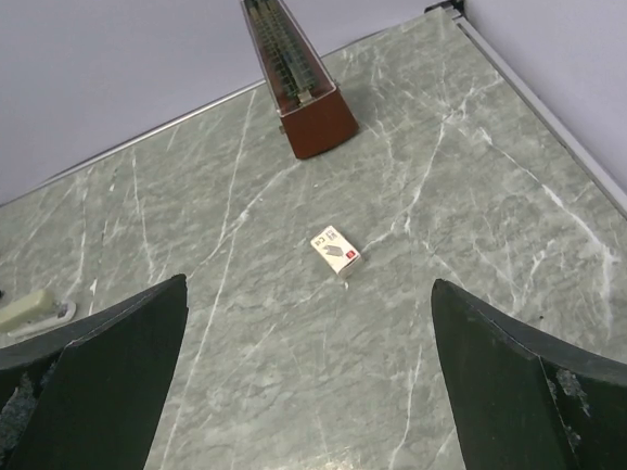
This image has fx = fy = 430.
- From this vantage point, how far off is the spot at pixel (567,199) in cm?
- 40.3 centimetres
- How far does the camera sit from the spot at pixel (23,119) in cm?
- 73.8 centimetres
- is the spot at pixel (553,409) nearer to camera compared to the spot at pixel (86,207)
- yes
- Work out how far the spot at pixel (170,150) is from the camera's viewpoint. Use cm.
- 70.9 centimetres
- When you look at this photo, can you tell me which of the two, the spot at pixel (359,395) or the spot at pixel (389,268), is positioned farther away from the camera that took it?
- the spot at pixel (389,268)
